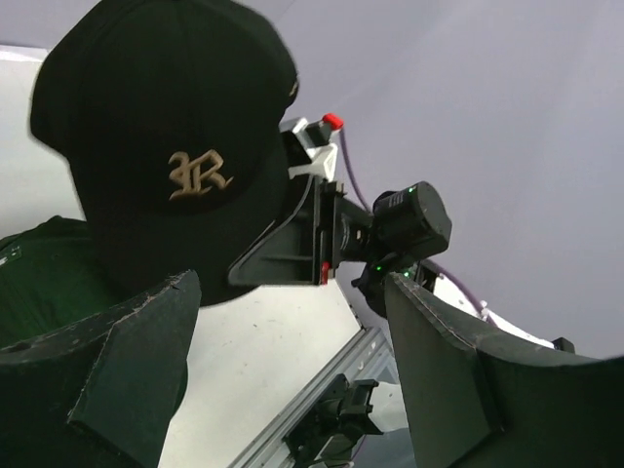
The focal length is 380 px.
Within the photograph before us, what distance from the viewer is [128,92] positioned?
22.1 centimetres

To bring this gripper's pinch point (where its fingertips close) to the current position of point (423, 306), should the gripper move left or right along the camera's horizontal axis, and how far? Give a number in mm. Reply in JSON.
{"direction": "right", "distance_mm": 38}

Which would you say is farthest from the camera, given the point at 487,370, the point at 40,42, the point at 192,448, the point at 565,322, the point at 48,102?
the point at 565,322

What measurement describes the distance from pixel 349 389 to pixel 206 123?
0.579 metres

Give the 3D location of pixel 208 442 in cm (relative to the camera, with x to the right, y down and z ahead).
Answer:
(-14.6, 30.9, 57.5)

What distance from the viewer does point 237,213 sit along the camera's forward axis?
0.302m

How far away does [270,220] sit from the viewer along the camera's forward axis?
33.0cm

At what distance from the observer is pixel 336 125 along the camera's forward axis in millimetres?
373

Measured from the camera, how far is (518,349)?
7.4 cm

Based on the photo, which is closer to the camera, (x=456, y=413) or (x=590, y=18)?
(x=456, y=413)

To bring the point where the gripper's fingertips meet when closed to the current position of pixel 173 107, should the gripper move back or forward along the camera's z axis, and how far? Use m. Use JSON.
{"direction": "forward", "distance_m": 0.082}

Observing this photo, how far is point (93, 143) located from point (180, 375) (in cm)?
17.9

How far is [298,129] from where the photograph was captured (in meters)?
0.362

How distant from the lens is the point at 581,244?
0.650 m

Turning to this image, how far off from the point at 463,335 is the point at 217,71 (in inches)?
8.45

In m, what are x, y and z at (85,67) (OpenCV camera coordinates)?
(-0.125, -0.097, 0.216)

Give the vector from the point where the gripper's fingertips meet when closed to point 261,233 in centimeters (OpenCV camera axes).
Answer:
(-3.1, -2.0, 17.2)

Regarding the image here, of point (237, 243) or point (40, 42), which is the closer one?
point (237, 243)

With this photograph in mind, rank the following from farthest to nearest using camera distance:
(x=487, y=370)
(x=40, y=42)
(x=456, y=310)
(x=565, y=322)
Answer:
(x=565, y=322)
(x=40, y=42)
(x=456, y=310)
(x=487, y=370)

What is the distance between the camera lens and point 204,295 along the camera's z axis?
29.4cm

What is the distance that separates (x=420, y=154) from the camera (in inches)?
30.41

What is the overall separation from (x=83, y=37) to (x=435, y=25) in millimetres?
660

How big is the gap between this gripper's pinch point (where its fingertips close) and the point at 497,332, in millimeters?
80

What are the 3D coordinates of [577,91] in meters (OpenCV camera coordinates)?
(0.433, -0.232, 0.600)

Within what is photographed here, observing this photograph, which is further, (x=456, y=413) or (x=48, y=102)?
(x=48, y=102)

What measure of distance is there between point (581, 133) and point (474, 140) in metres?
0.164

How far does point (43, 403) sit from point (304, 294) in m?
0.780
